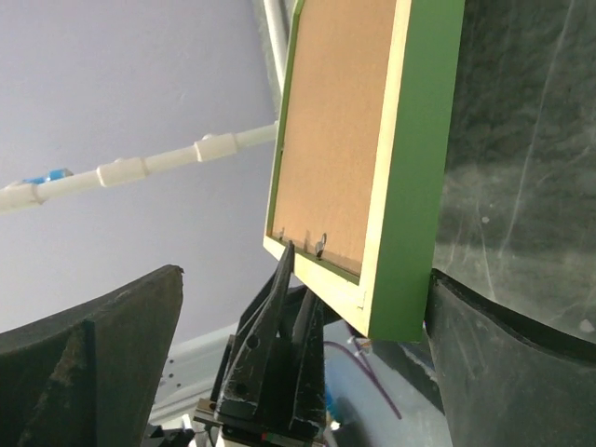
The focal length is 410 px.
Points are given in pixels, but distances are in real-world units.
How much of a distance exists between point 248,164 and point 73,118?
0.342 m

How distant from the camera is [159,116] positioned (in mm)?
817

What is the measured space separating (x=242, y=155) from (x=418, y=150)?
771 mm

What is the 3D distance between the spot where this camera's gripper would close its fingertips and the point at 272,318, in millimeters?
129

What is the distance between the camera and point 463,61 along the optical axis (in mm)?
309

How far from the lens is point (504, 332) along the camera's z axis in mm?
81

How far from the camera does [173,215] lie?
0.859 metres

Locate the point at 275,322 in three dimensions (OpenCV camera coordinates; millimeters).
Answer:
(-15, 66, 269)

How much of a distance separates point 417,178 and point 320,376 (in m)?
0.171

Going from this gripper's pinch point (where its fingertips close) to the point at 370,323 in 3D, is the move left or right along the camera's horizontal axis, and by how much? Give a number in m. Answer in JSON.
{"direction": "right", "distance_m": 0.023}

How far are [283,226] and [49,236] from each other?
0.630m

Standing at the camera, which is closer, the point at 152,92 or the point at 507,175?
the point at 507,175

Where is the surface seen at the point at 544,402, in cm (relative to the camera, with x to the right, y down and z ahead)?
(4.2, 3.0, 6.6)

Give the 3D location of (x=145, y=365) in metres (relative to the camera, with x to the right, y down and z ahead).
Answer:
(-0.044, 0.041, 0.119)

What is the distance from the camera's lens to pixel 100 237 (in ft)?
2.717

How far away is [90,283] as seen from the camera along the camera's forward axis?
2.754 feet

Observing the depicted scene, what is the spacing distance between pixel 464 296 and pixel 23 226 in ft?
2.912

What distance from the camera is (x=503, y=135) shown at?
0.950 ft

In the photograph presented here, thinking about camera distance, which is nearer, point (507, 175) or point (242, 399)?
point (242, 399)

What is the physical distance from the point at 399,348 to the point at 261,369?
14.11 inches

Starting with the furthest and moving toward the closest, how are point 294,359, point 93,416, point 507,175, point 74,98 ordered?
point 74,98, point 507,175, point 294,359, point 93,416

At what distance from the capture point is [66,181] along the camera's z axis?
59.7cm

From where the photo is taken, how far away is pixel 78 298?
0.840 meters

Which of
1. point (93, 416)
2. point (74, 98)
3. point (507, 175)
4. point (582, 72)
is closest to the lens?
point (93, 416)

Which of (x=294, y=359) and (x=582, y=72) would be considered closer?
(x=582, y=72)

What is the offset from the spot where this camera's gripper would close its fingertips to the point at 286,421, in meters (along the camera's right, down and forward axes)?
(-0.008, 0.100, 0.092)

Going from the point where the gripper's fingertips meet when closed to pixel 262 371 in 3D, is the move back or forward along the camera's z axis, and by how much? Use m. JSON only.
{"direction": "forward", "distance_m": 0.097}
